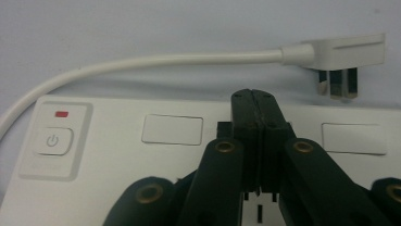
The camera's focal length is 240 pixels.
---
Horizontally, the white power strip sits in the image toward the left.
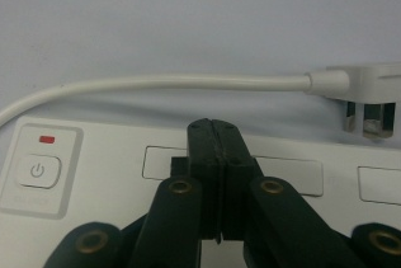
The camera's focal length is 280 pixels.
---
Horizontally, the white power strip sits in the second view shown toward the left.
